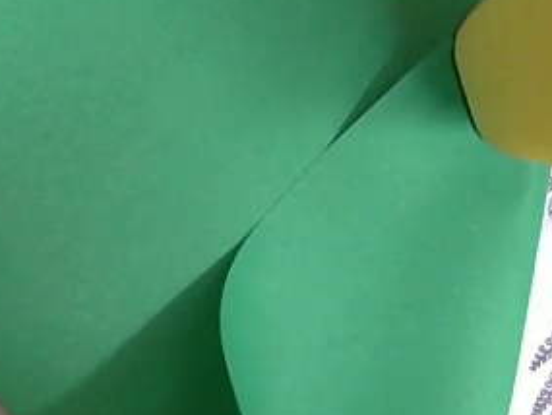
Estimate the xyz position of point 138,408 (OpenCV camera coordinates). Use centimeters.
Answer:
(-1.6, 2.3, 8.4)

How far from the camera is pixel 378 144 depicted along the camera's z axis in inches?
3.81

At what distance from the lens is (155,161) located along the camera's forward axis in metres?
0.09

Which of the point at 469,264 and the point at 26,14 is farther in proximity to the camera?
the point at 469,264

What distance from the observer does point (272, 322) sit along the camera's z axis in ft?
0.30

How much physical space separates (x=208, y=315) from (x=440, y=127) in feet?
0.13

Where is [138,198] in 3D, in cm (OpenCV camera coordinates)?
(-1.5, -0.1, 8.4)

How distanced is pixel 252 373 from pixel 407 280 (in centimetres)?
2.4

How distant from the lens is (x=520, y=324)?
108 mm

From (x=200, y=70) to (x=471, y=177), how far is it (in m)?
0.04

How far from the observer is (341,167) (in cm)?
9.5

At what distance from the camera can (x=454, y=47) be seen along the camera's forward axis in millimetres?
101

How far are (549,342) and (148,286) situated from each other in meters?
0.06

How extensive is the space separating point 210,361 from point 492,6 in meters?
0.05

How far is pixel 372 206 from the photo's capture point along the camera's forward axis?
0.10 meters

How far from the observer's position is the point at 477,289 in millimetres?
103

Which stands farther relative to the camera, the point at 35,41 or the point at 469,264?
the point at 469,264

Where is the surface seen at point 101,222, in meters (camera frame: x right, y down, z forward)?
(-0.019, 0.002, 0.083)

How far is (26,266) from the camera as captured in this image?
7.9cm
